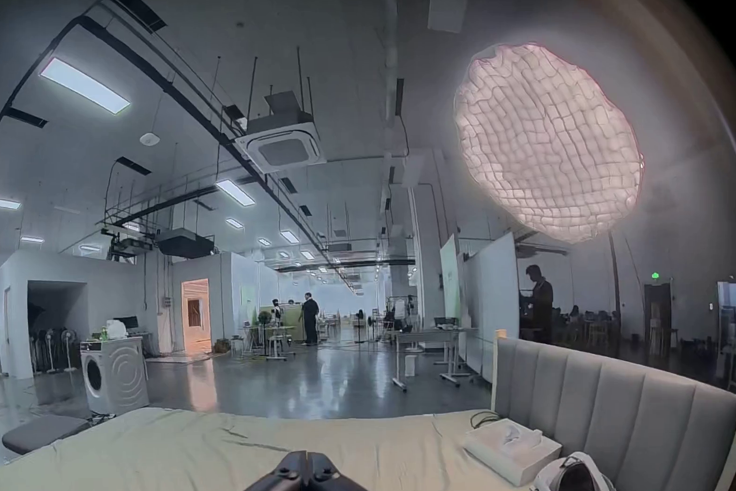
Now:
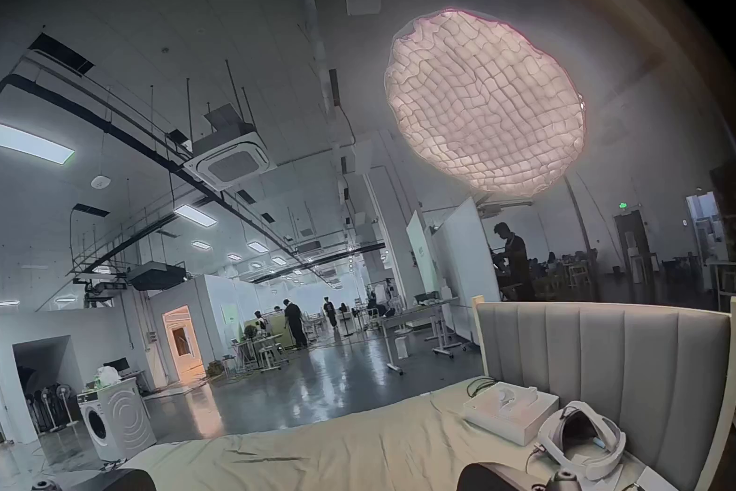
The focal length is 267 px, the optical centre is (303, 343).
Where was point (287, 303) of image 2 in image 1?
[307, 298]
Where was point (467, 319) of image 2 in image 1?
[481, 352]
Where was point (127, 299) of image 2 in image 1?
[151, 260]
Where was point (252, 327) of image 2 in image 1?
[267, 313]
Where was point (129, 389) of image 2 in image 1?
[133, 347]
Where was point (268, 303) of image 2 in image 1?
[286, 294]
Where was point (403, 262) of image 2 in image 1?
[429, 283]
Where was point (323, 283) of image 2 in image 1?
[345, 286]
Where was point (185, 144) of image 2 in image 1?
[240, 121]
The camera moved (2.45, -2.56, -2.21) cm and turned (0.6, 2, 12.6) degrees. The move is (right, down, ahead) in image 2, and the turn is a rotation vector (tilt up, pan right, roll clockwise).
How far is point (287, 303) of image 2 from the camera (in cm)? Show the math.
In image 1: (307, 298)
Lens distortion: small
Without the rotation = (307, 298) rotated by (-0.6, -2, -12.6) degrees = (288, 302)
Parallax in x = 288 − 287 = 1 px, too small to triangulate
Estimated depth ≈ 751.5 cm
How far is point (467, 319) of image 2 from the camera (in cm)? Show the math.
In image 1: (481, 352)
Lens distortion: too large to triangulate
Estimated depth ≈ 336.2 cm
